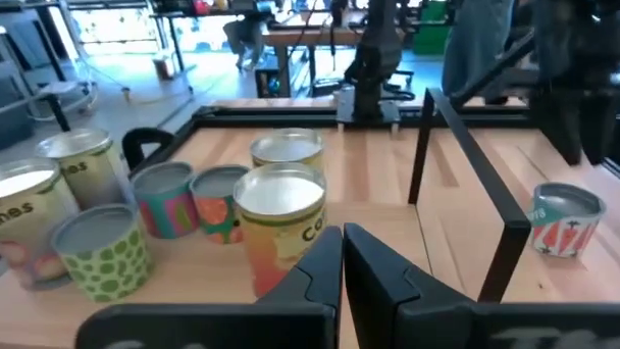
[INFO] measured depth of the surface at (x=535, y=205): 0.362 metres
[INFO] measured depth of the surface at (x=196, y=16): 3.550 metres
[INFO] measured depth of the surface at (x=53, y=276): 0.286 metres
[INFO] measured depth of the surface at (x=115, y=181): 0.340 metres
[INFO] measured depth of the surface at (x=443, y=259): 0.363 metres
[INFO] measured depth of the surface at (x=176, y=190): 0.322 metres
